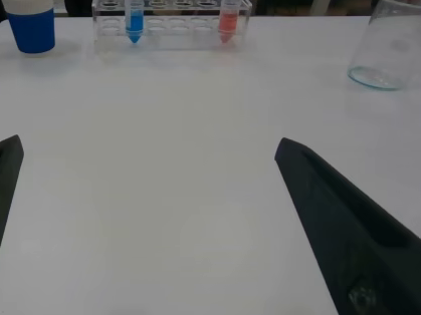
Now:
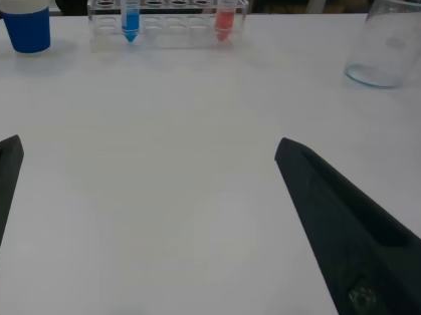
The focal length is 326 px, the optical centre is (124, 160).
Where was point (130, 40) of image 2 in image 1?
[134, 41]
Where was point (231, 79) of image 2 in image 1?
[234, 81]
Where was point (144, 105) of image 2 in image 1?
[147, 106]
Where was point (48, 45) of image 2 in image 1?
[53, 46]
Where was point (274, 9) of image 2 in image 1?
[278, 11]
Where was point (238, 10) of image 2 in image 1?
[241, 12]
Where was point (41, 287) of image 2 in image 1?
[45, 285]
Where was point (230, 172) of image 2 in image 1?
[233, 172]
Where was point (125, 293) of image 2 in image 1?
[127, 291]
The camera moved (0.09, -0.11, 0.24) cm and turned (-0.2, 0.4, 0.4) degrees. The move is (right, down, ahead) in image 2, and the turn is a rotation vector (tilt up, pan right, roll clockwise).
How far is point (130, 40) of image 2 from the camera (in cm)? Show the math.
Match in image 1: (134, 41)
Lens distortion: small
Corrected for the turn = (134, 41) rotated by (0.2, -0.4, -0.4) degrees = (131, 40)
Parallax in x = 131 - 130 = 1 px, too small to triangulate
Depth ~ 51.6 cm
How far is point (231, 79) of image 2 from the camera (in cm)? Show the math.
Match in image 1: (234, 81)
Lens distortion: small
Corrected for the turn = (234, 81) rotated by (0.2, -0.4, -0.4) degrees = (231, 79)
Parallax in x = 231 - 231 = 0 px, too small to triangulate
Depth ~ 44.6 cm
